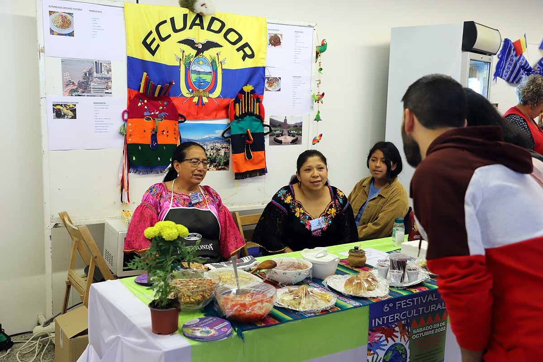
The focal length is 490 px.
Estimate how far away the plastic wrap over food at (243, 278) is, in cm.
196.6
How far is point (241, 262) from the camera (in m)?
2.191
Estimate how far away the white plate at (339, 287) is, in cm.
198.6
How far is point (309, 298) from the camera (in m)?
1.823
